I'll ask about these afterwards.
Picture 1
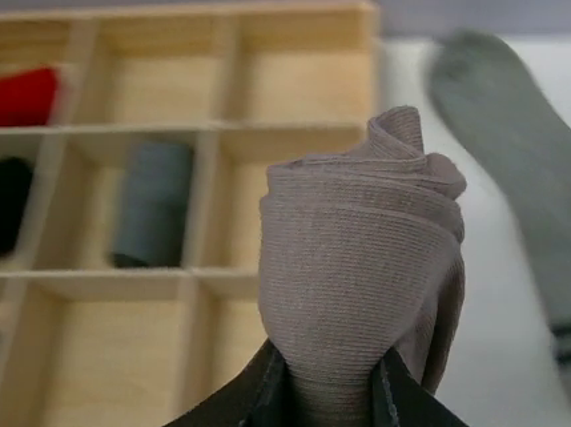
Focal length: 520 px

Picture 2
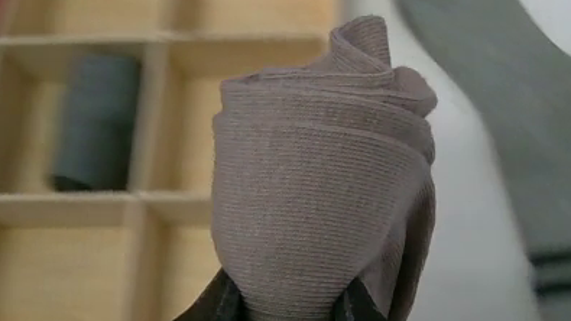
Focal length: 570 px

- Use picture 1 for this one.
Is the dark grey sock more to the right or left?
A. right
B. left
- B
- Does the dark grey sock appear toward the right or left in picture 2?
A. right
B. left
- B
